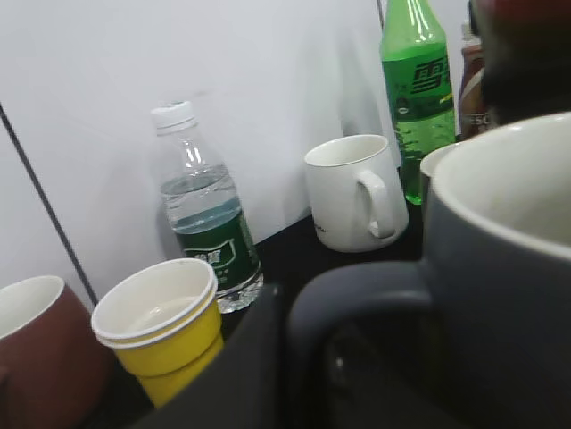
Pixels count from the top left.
Query: depth check: the white mug vs the yellow paper cup, which is farther
Result: the white mug
Query: Estimate how far from the lens the green soda bottle is.
Result: 392 millimetres
Query: Tell me the width of the white mug in the real world.
Result: 82 millimetres
